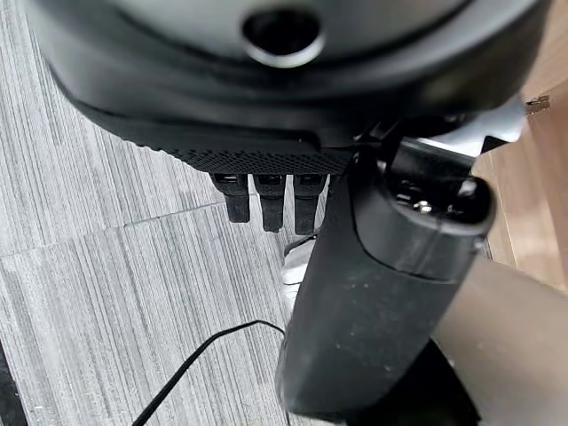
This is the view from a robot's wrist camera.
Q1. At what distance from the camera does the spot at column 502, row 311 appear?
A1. 6.8 cm, roughly.

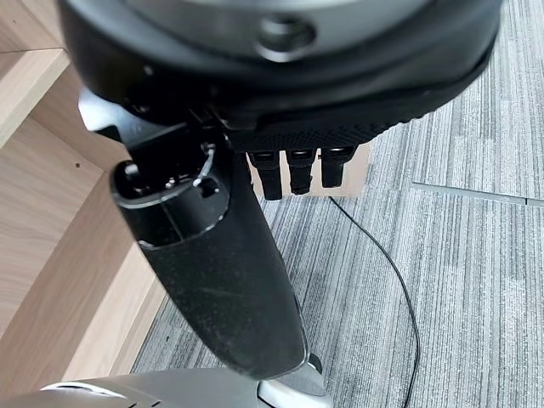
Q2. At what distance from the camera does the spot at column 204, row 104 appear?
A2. 5.8 cm, roughly.

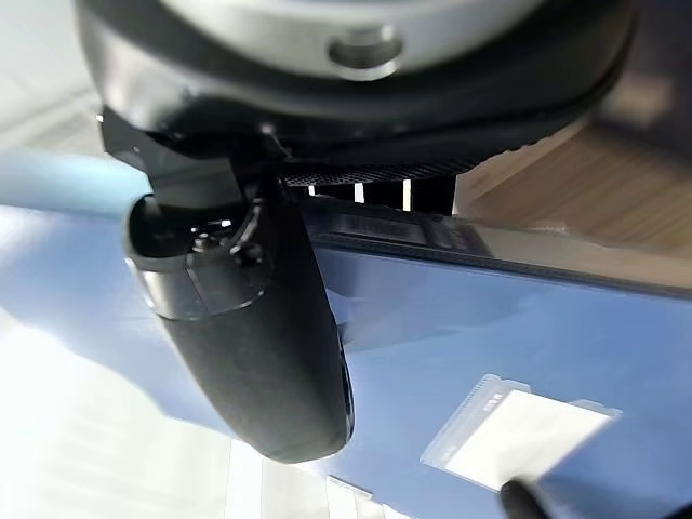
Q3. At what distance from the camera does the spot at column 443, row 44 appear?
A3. 4.4 cm, roughly.

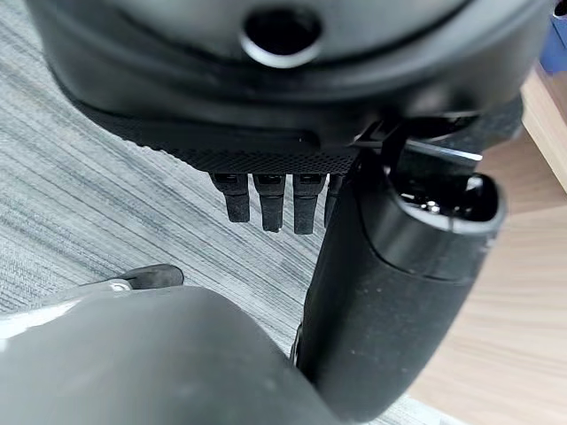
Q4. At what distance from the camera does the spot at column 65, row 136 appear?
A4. 45.9 cm, roughly.

